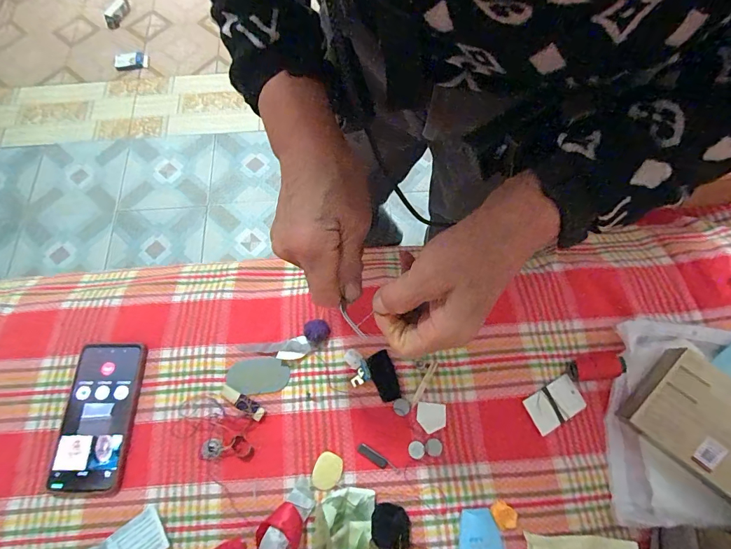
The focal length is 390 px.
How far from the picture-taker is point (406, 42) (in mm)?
307

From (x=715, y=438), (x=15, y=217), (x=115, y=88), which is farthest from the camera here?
(x=115, y=88)

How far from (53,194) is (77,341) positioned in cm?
120.1

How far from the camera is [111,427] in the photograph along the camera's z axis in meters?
0.453

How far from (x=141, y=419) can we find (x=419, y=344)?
37.1cm

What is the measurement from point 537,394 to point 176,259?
113.0 cm

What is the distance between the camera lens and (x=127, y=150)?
1419mm

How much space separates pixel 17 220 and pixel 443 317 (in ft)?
5.384

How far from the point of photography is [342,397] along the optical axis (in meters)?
0.463

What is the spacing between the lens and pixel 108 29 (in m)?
1.689

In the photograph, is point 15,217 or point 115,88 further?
point 115,88

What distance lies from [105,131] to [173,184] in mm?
397

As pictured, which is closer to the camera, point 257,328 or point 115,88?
point 257,328

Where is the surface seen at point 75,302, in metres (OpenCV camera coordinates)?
(-0.389, 0.038, 0.531)

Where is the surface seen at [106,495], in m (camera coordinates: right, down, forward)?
(-0.282, 0.241, 0.431)

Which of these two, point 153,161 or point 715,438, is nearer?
point 715,438

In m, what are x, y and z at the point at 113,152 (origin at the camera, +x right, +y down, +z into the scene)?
(-0.918, -0.444, 1.435)

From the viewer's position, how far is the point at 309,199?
268 millimetres

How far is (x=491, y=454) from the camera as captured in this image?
0.446 m

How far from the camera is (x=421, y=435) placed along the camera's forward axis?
447 mm

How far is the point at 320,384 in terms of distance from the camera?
47.0 cm

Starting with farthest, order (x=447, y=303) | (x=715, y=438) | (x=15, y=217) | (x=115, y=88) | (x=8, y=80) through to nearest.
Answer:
(x=8, y=80)
(x=115, y=88)
(x=15, y=217)
(x=715, y=438)
(x=447, y=303)

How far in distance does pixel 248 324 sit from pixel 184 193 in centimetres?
101.2
